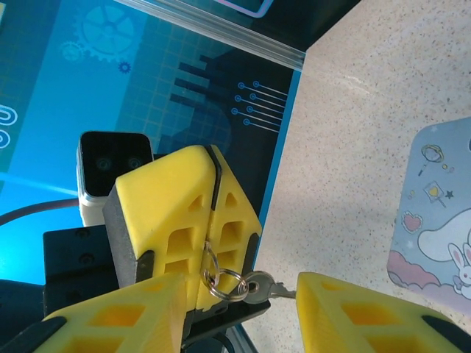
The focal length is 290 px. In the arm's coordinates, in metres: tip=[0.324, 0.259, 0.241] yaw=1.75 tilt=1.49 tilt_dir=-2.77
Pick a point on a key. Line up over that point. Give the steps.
Key: at (263, 288)
Going straight down, the gripper lands at: (240, 286)
Offset right in the picture ~ -0.027 m (measured parallel to the ground, though from here the point appears right of the landing spot)
Offset up in the picture ~ 0.019 m
Picture right, in the arm's axes = (cos(yaw), sin(yaw)) = (cos(1.75), sin(1.75)) = (-0.178, 0.984)
Picture up, in the arm's axes = (-sin(yaw), cos(yaw)) = (-0.984, -0.178)
Move = offset right * picture right + offset up * picture up = -0.027 * (-0.178, 0.984) + 0.019 * (-0.984, -0.178) = (-0.014, -0.030) m
New position = tip + move = (0.324, 0.259) + (-0.014, -0.030) = (0.310, 0.229) m
Distance to move = sqrt((-0.014)**2 + (-0.030)**2) = 0.033 m
Lined up before the move (within 0.02 m)? 0.033 >= 0.02, so no
